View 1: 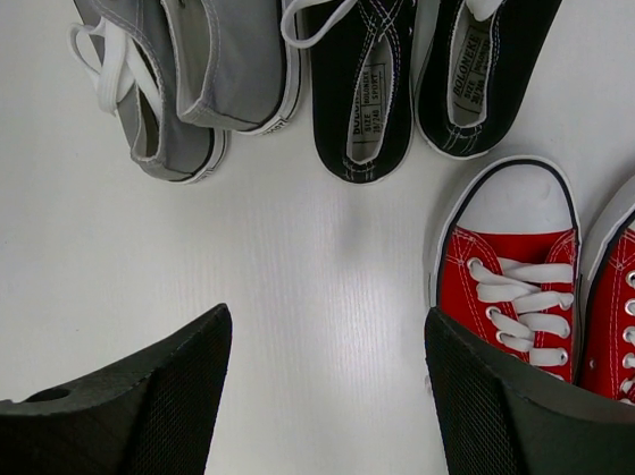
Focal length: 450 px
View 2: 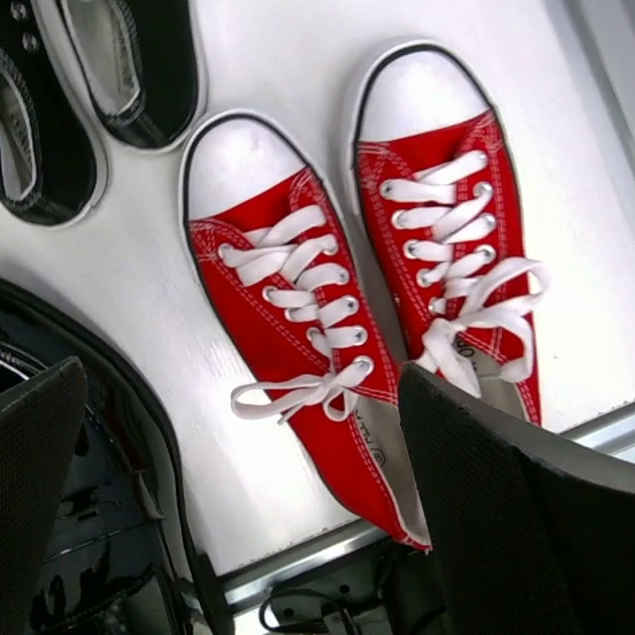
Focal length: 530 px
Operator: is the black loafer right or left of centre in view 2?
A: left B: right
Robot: A
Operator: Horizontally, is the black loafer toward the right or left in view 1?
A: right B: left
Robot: A
